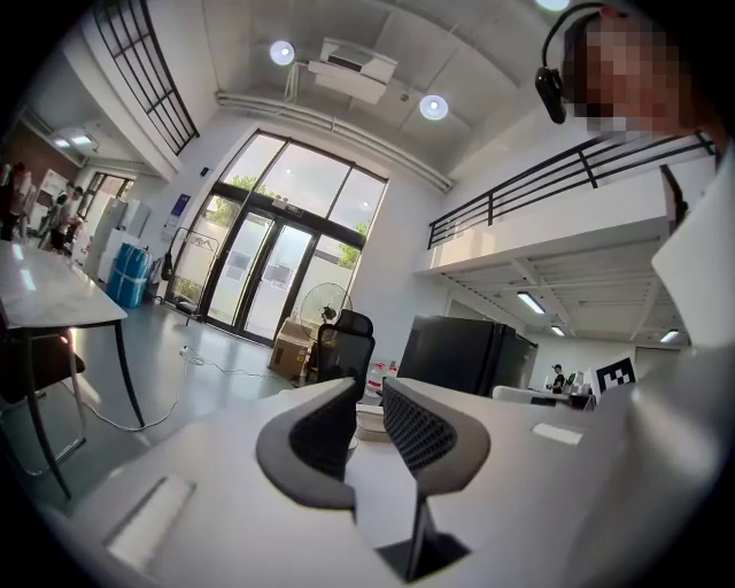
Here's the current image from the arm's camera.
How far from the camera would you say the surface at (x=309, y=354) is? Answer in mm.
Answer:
2542 millimetres, roughly.
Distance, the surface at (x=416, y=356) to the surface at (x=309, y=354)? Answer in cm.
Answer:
Just about 230.8 centimetres.
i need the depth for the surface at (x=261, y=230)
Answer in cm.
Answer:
296.0 centimetres from the camera.
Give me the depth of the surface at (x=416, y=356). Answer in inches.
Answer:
24.8 inches or so.
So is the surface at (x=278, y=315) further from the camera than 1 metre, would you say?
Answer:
yes
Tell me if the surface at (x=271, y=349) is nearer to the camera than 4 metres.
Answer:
yes
